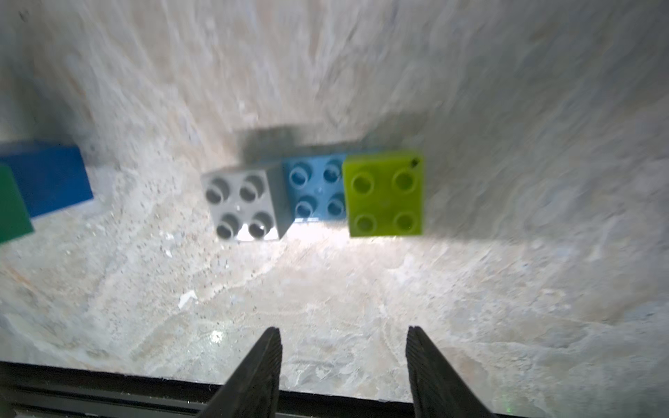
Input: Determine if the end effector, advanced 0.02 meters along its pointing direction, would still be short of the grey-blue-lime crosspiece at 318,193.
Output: Yes
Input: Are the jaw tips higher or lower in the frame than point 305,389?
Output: Higher
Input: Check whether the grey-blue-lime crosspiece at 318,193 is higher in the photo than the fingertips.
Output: Yes
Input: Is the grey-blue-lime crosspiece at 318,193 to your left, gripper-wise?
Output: Yes
